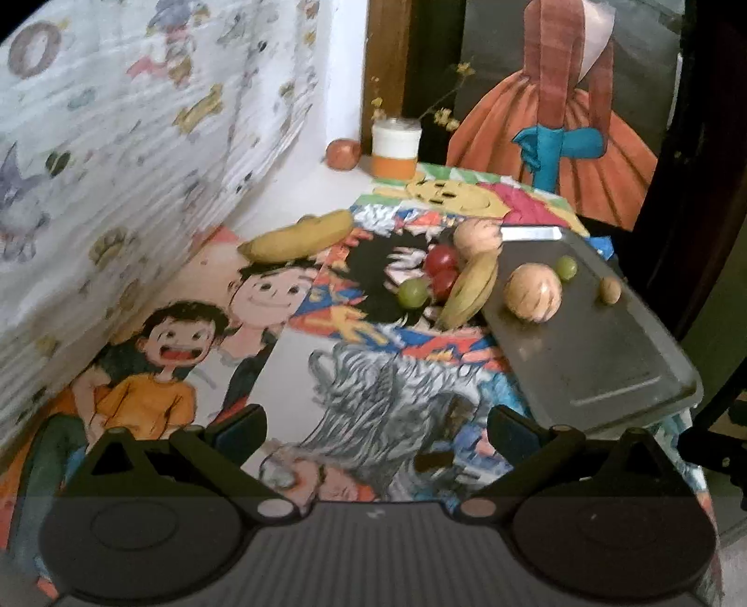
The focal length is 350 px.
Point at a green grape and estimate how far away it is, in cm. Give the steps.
Pixel: (413, 293)
Edges: (396, 297), (429, 291)
Size in pixels = √((429 − 396)² + (297 − 291)²) = 34 px
True size ≈ 2.9 cm
Depth = focal length × true size ÷ size in pixels = 350 × 2.9 ÷ 34 = 29.9 cm
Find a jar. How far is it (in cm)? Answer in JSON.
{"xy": [396, 148], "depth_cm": 51.9}
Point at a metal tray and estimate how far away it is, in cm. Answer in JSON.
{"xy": [606, 363], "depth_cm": 25.5}
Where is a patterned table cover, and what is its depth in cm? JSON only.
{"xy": [373, 335], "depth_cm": 26.3}
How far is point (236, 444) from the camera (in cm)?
10.7
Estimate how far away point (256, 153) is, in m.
0.351
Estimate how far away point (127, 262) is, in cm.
20.0
